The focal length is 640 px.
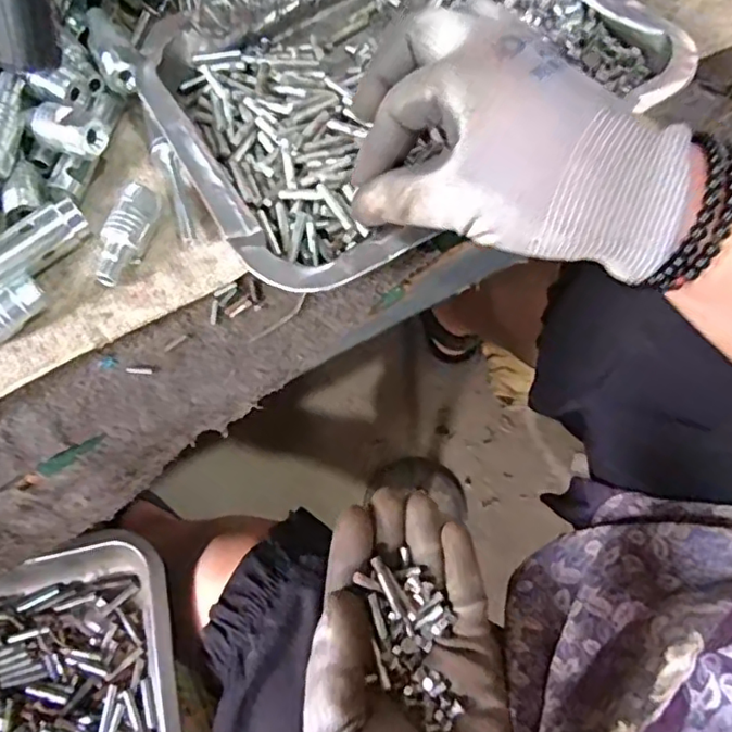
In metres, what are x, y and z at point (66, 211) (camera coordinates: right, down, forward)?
(-0.148, -0.076, 0.309)

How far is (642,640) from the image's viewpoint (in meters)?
0.360

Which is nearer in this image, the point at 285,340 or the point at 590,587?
the point at 285,340

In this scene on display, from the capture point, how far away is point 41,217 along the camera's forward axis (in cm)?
30.7

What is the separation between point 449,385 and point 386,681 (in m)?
0.647

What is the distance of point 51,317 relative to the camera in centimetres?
31.0

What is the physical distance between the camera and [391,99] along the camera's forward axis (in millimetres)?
274

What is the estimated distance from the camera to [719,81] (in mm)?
370

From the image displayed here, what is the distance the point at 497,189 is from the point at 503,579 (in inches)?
25.86

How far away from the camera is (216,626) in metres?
0.377

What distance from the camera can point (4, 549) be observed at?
294mm

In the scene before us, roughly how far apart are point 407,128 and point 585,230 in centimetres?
8.9

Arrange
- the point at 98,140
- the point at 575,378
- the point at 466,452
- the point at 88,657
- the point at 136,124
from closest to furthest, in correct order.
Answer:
the point at 98,140 → the point at 136,124 → the point at 88,657 → the point at 575,378 → the point at 466,452

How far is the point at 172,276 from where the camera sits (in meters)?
0.319

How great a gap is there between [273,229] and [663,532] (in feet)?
0.986

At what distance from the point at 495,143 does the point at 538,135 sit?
0.59 inches

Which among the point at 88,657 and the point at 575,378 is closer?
the point at 88,657

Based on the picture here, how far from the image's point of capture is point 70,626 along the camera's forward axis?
1.351ft

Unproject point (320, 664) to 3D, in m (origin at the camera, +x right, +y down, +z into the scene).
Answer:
(-0.020, 0.131, 0.277)

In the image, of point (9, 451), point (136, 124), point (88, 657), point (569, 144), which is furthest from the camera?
point (88, 657)

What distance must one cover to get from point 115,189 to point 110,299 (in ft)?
0.234

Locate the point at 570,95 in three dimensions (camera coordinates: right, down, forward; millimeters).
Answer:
(74, -98, 241)

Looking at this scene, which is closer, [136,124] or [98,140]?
[98,140]
